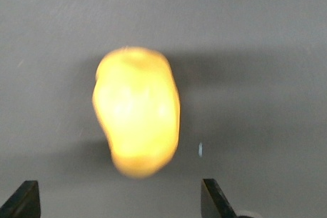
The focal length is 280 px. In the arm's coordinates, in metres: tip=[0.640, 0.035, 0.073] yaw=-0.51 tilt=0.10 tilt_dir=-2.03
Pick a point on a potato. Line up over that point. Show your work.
Potato: pixel (136, 110)
Where the gripper would land: (124, 167)
Gap right in the image ≈ 0.010 m
Gap up in the image ≈ 0.045 m
Image right, in the arm's axes = (cos(yaw), sin(yaw)) = (cos(-0.51), sin(-0.51)) = (0.873, -0.488)
Image up, in the arm's axes = (-sin(yaw), cos(yaw)) = (0.488, 0.873)
Move = gap right × image right + gap up × image up = 0.010 × (0.873, -0.488) + 0.045 × (0.488, 0.873) = (0.031, 0.034) m
New position = tip + move = (0.640, 0.035) + (0.031, 0.034) = (0.671, 0.069) m
Distance to move = √(0.031² + 0.034²) = 0.046 m
Lined up before the move (within 0.02 m)? 0.046 ≥ 0.02, so no
